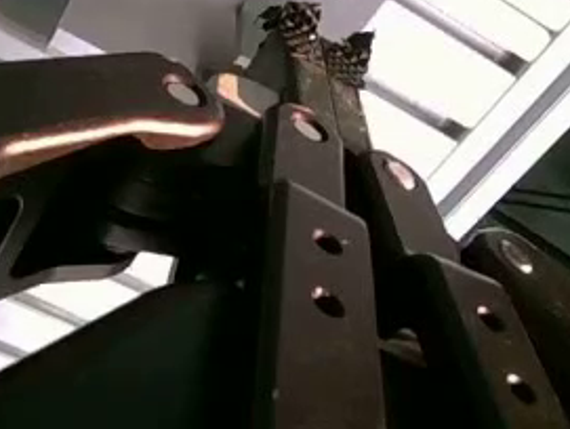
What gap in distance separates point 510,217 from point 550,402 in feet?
4.040

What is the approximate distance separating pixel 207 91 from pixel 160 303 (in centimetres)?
4.2

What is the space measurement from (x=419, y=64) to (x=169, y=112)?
267 millimetres

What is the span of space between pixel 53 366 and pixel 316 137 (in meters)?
0.065

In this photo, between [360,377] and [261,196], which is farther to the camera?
[261,196]

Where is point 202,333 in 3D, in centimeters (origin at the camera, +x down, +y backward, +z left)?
(1.2, -8.4, 0.8)

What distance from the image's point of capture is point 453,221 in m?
0.410

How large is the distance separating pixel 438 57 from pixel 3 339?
0.274 metres

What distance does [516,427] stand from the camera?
3.20 inches

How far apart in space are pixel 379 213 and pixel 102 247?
0.039 meters

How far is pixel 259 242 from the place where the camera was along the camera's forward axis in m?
0.094

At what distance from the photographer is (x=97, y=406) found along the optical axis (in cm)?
7.0

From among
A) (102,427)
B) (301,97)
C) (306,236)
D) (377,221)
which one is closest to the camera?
(102,427)

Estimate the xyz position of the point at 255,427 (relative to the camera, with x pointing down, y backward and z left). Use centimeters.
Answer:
(1.7, -6.9, 0.2)

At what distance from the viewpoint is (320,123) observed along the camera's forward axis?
13.2 cm

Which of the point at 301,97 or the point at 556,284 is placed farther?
the point at 301,97

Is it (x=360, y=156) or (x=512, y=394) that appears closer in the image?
(x=512, y=394)

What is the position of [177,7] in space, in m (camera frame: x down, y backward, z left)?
(-0.084, -0.330, 0.043)

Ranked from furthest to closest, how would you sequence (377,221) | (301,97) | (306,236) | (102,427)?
1. (301,97)
2. (377,221)
3. (306,236)
4. (102,427)

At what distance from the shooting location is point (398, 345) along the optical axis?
0.100 m

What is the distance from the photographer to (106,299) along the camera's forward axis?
0.436m

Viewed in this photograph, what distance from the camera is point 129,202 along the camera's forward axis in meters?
0.108

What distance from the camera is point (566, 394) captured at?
0.108 metres
